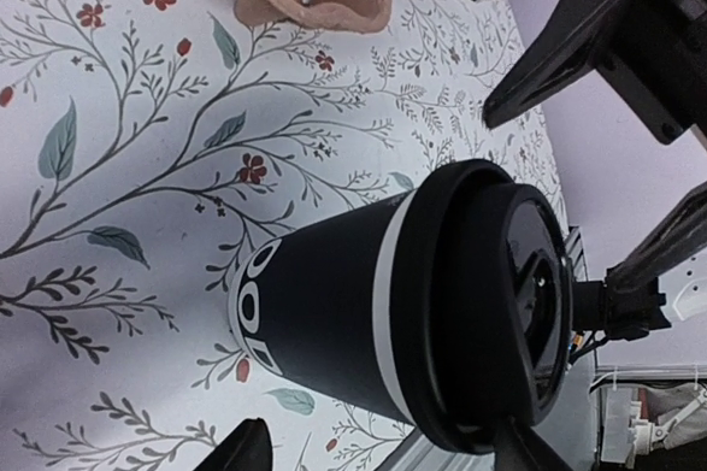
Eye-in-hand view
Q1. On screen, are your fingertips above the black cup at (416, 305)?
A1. No.

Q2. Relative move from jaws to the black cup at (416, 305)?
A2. The fingertips need to go 0.007 m to the right, 0.036 m up and 0.009 m forward.

